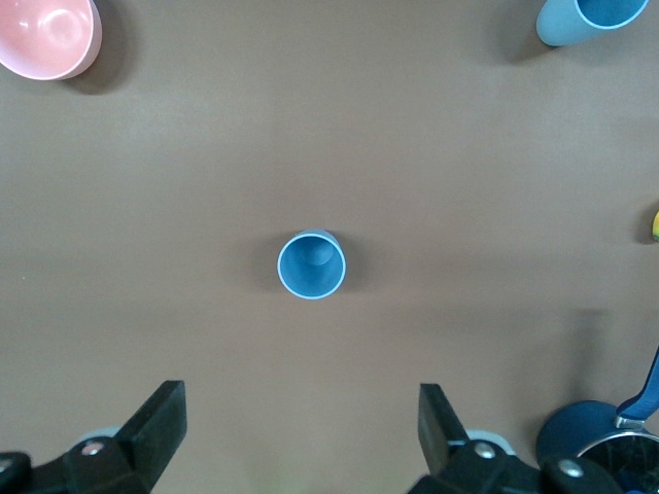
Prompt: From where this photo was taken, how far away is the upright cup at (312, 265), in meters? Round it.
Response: Somewhere near 0.56 m.

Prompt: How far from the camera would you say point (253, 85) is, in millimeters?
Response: The camera is 518 mm from point (253, 85).

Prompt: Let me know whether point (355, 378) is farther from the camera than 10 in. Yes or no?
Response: Yes

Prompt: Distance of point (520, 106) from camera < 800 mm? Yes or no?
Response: Yes

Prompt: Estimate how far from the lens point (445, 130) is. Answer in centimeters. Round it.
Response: Close to 53 cm.

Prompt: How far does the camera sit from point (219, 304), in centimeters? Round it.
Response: It's about 58 cm away.

